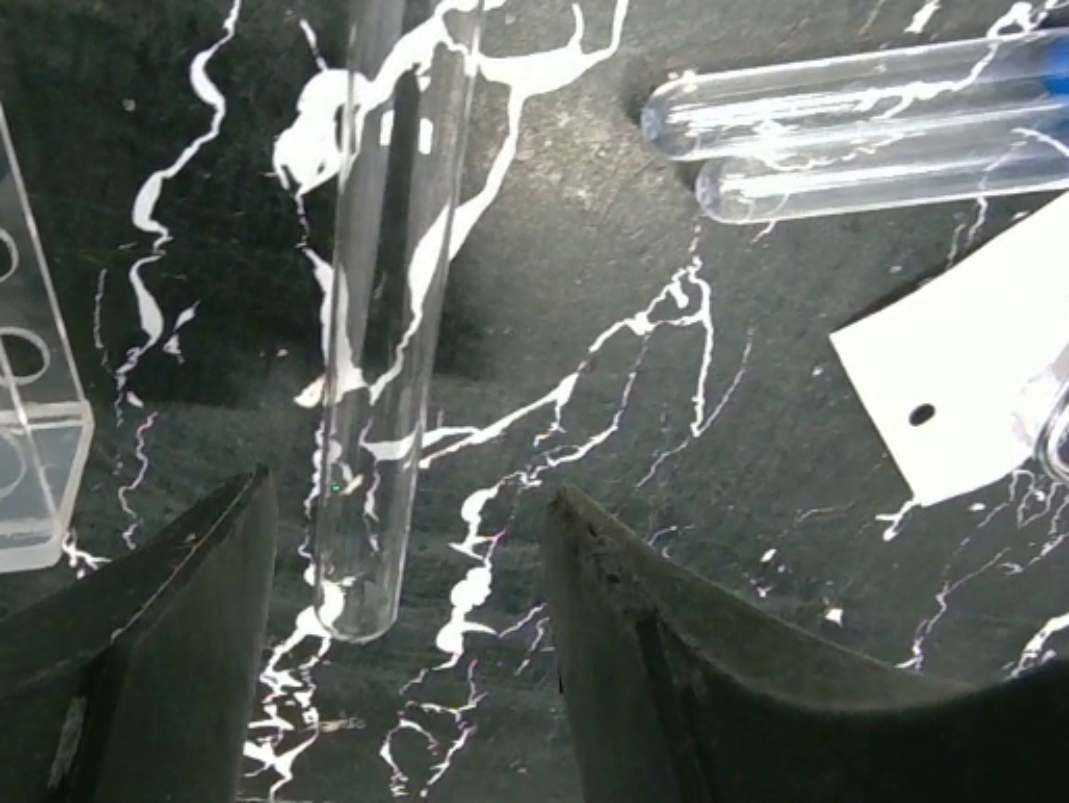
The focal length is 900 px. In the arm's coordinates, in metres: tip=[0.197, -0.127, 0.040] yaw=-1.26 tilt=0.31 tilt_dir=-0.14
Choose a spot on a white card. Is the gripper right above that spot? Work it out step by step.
White card: at (961, 356)
Going straight down, the gripper lands at: (385, 407)
Error right in the picture ~ 0.115 m
Error up in the picture ~ 0.004 m
Picture right, in the arm's axes = (cos(yaw), sin(yaw)) = (cos(-1.26), sin(-1.26)) = (0.306, -0.952)
Picture up, in the arm's axes = (-sin(yaw), cos(yaw)) = (0.952, 0.306)
Move = error right * picture right + error up * picture up = 0.115 * (0.306, -0.952) + 0.004 * (0.952, 0.306) = (0.039, -0.108) m
Target = tip + move = (0.197, -0.127) + (0.039, -0.108) = (0.236, -0.235) m
Length of the move = sqrt(0.039**2 + (-0.108)**2) = 0.115 m
Lined up (within 0.02 m)? 0.115 >= 0.02, so no
